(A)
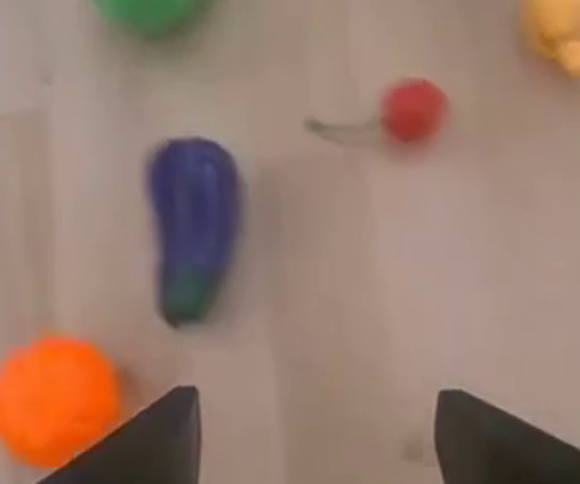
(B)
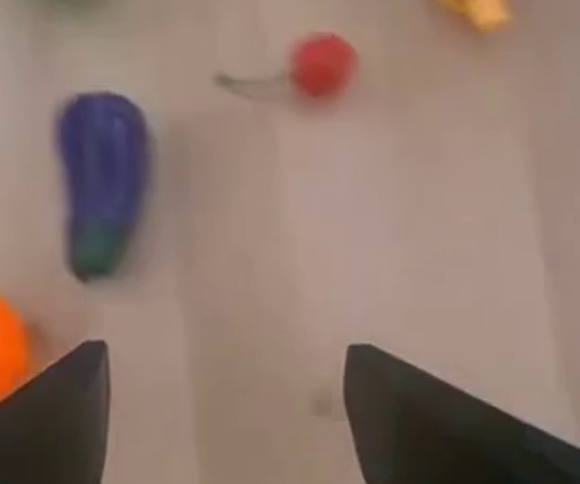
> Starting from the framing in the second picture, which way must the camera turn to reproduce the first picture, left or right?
left
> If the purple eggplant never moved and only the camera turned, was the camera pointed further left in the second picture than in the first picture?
no
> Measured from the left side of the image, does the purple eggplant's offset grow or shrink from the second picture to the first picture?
grow
